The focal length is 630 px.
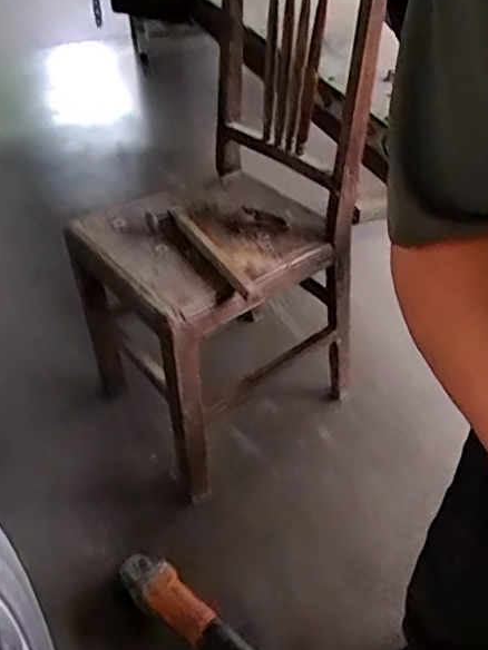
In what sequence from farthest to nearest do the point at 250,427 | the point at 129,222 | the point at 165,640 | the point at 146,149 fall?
the point at 146,149, the point at 250,427, the point at 129,222, the point at 165,640

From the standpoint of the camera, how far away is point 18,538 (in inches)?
43.70

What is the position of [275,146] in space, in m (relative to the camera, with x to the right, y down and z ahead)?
(0.058, -0.329, 1.142)

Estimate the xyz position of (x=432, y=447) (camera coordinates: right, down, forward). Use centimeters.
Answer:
(38.0, 24.8, 125.7)

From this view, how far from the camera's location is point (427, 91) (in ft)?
0.966

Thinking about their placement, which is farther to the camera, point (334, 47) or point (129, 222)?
point (334, 47)

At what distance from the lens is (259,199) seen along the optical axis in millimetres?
1214

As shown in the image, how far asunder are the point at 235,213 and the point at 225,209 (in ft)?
0.064

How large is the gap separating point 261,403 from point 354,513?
0.962ft

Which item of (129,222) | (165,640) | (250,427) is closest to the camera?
(165,640)

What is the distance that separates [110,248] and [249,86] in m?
0.414

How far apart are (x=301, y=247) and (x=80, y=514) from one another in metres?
0.649

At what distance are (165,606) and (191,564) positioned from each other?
0.143 metres

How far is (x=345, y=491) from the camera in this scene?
1.241m

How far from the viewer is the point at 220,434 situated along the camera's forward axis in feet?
4.169

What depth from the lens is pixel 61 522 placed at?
3.845ft

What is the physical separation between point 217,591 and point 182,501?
18.0cm

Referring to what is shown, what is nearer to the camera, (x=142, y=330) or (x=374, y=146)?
(x=374, y=146)

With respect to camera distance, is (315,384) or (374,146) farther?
(315,384)

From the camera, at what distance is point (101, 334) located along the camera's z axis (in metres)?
1.331

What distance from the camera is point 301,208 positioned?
1.192m

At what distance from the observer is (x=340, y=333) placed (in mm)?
1245

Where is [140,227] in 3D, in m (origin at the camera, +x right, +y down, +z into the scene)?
(-0.197, -0.187, 1.202)
